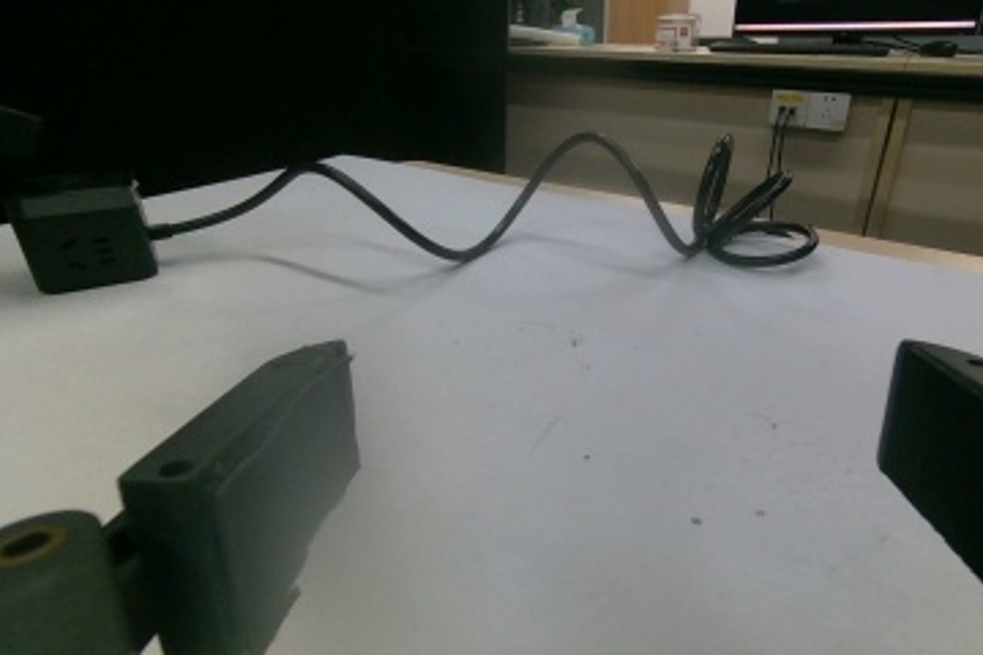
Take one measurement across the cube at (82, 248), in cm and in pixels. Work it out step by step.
Actual size: about 5.7 cm
Edges: (73, 187), (89, 286)
Apparent size = sqrt((89 - 73)^2 + (286 - 187)^2) = 100 px
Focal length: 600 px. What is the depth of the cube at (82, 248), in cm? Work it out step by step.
Distance = focal length * actual size / apparent size = 600 * 5.7 / 100 = 34.2 cm
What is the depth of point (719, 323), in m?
0.310
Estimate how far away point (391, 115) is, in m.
1.216
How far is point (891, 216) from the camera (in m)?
1.315
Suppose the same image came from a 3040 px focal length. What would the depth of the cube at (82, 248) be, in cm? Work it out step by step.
Distance = focal length * actual size / apparent size = 3040 * 5.7 / 100 = 173.3 cm
